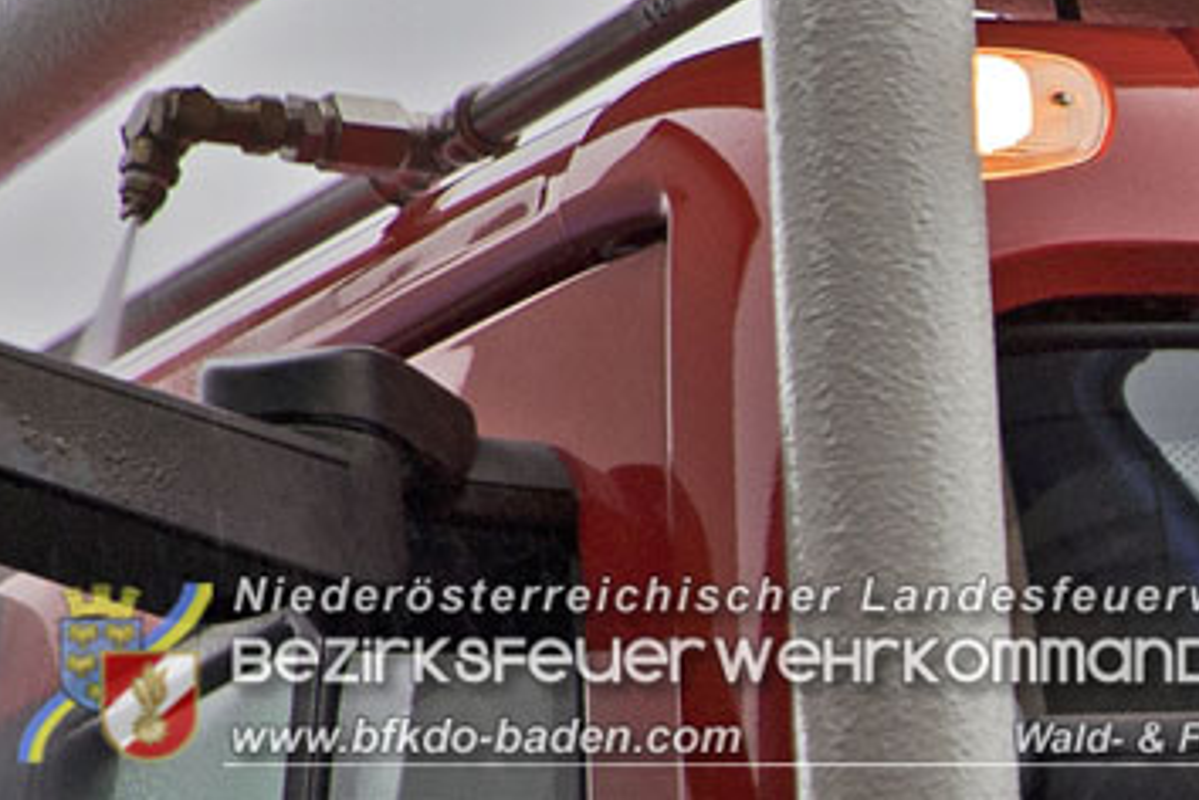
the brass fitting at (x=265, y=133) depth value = 189.3 centimetres.
